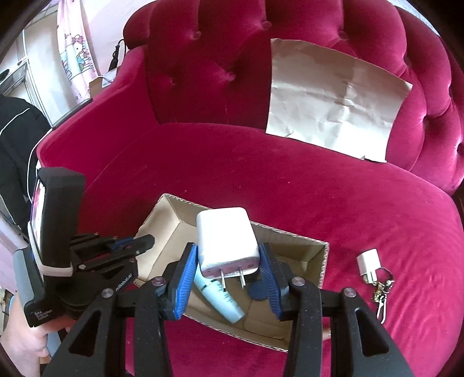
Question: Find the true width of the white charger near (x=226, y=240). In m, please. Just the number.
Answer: 0.040

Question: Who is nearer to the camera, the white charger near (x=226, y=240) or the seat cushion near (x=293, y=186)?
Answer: white charger

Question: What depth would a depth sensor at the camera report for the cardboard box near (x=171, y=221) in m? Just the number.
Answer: 0.255

